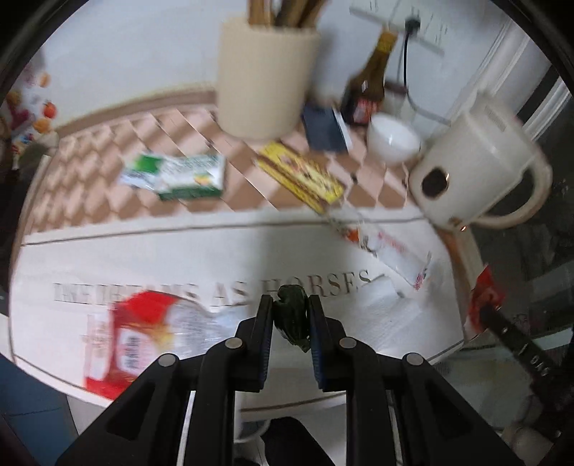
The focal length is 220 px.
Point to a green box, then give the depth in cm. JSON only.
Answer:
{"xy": [179, 176], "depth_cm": 27.7}

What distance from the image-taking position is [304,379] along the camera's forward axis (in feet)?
0.689

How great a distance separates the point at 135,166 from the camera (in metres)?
0.293

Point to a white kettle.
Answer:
[477,161]

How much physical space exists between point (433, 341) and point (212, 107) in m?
0.592

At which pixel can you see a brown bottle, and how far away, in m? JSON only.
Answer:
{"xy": [370, 86], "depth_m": 0.333}

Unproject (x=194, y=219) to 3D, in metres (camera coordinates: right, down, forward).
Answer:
(-0.124, -0.029, 0.270)

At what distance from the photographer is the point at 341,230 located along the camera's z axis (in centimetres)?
29.9

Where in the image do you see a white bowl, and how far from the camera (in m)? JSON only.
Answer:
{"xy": [393, 143], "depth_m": 0.336}

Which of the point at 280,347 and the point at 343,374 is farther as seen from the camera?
the point at 280,347

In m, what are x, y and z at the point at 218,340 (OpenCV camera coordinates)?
(-0.075, 0.106, 0.210)

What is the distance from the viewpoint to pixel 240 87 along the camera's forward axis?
10.55 inches

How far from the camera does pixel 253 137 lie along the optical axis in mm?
351

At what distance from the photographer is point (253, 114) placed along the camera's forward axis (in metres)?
0.311

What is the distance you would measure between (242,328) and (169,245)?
0.206 metres

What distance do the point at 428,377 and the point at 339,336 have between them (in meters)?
0.042

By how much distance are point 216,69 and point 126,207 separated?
0.337 meters

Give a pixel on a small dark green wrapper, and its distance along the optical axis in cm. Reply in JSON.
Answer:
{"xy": [292, 315], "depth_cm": 11.1}

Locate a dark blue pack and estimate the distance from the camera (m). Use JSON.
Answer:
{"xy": [325, 129], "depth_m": 0.390}

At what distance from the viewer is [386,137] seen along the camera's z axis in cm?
33.4

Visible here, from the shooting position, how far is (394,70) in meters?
0.355

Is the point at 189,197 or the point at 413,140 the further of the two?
the point at 413,140
